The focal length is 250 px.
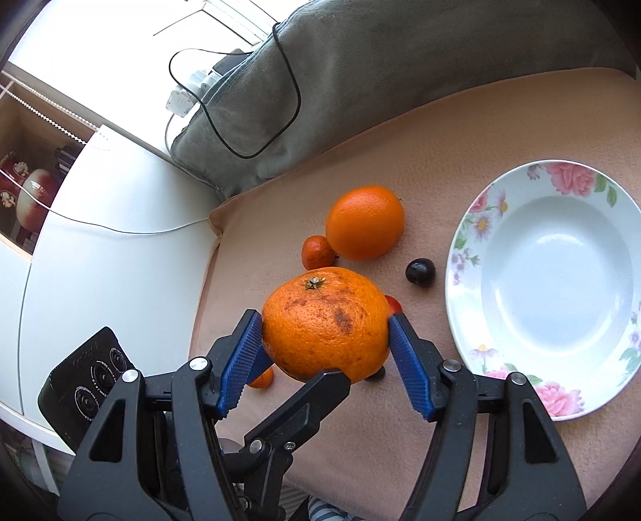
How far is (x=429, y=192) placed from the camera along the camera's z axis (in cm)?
22.4

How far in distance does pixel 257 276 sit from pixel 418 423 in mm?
292

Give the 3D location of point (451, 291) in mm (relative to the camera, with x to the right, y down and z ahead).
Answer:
(86, 26, 148)

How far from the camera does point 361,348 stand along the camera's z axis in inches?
3.97

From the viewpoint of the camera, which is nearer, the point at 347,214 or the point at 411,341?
the point at 411,341

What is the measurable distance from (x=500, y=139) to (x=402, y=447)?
0.960 feet

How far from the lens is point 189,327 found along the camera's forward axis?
432 millimetres

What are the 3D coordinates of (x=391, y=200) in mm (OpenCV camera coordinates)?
(59, -45, 202)

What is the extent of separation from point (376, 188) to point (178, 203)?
0.427 metres

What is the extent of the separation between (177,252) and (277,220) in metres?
0.236

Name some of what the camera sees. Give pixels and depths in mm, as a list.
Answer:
- white floral plate (473, 256): 153 mm
- smooth orange (364, 223): 201 mm
- grey blanket (360, 72): 213 mm
- peach cloth (460, 132): 216 mm
- small mandarin (318, 252): 256 mm
- dark plum (420, 273): 184 mm

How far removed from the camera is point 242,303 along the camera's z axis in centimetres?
36.2

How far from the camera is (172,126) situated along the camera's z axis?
40.3 centimetres

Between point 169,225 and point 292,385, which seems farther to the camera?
point 169,225

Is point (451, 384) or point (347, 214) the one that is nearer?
point (451, 384)

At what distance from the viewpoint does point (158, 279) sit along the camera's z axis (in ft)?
1.308

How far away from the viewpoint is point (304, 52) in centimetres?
20.8

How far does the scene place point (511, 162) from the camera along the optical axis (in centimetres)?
16.9
